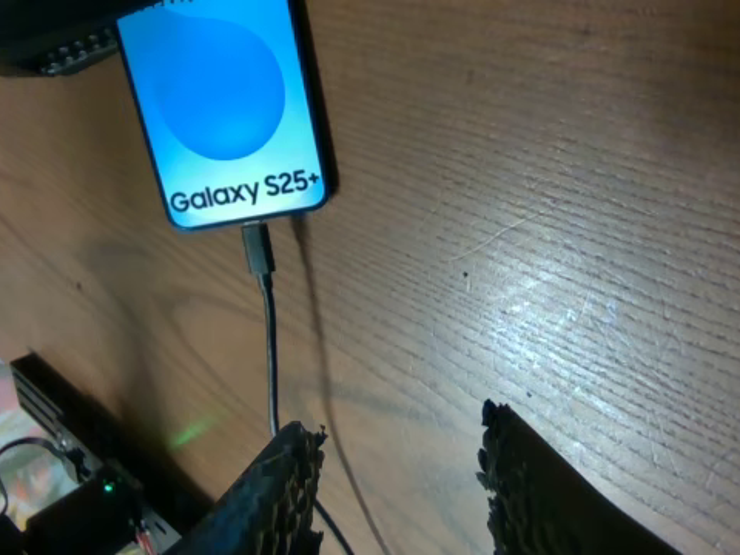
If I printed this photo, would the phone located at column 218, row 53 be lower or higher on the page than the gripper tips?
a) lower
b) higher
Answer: b
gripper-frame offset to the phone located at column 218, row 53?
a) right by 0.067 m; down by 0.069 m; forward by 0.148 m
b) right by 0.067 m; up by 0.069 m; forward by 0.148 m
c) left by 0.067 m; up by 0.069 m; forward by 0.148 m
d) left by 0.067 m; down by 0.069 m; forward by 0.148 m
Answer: c
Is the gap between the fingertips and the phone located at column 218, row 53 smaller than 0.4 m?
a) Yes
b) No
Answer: a
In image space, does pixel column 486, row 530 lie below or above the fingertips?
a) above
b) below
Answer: b
